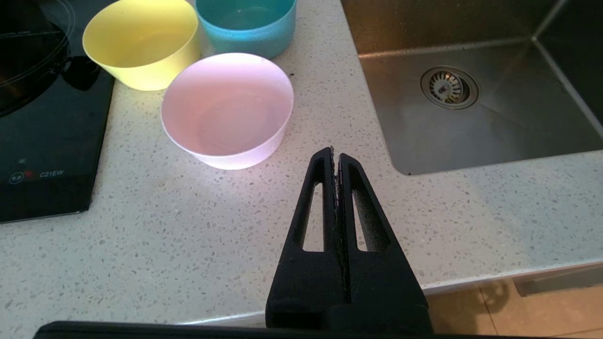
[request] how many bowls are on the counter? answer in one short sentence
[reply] There are three bowls.
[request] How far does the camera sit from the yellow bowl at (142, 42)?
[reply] Approximately 364 millimeters
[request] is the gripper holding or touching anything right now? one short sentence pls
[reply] No, the gripper is empty and its fingers are closed.
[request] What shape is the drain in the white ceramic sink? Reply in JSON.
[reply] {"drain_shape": "round", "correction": "the sink is stainless steel, not white ceramic"}
